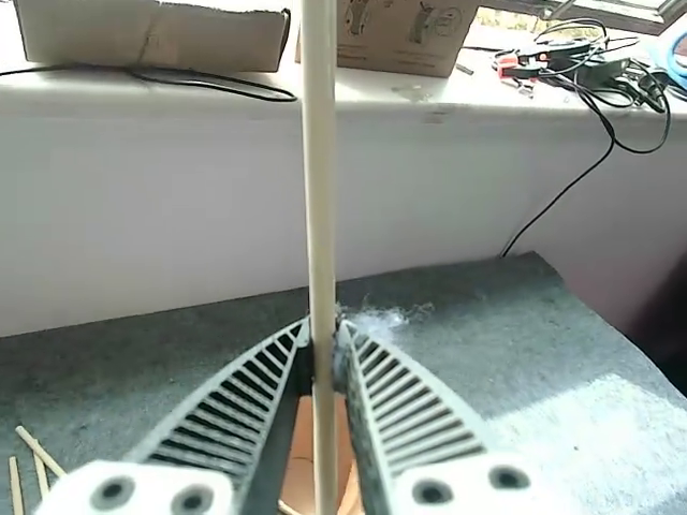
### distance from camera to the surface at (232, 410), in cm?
9.8 centimetres

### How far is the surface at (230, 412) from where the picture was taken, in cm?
9.7 centimetres

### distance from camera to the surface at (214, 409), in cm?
9.8 centimetres

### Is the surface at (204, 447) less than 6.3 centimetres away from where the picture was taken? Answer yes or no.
No

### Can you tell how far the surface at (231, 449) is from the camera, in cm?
8.9 centimetres

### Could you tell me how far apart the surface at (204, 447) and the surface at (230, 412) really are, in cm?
1.0 centimetres

